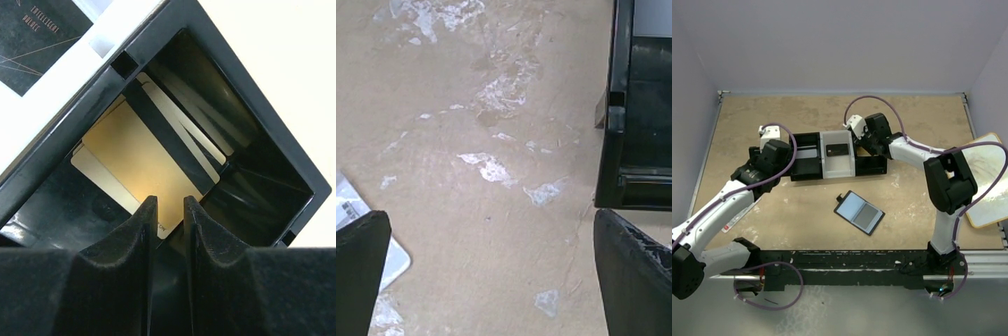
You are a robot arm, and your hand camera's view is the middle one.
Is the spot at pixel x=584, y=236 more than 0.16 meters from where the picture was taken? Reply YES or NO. YES
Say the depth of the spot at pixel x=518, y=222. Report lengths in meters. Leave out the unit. 0.293
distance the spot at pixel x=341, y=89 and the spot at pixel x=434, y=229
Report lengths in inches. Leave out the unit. 4.7
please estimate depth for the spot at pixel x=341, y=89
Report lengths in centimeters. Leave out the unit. 31.0
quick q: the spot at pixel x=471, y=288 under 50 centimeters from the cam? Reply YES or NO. YES
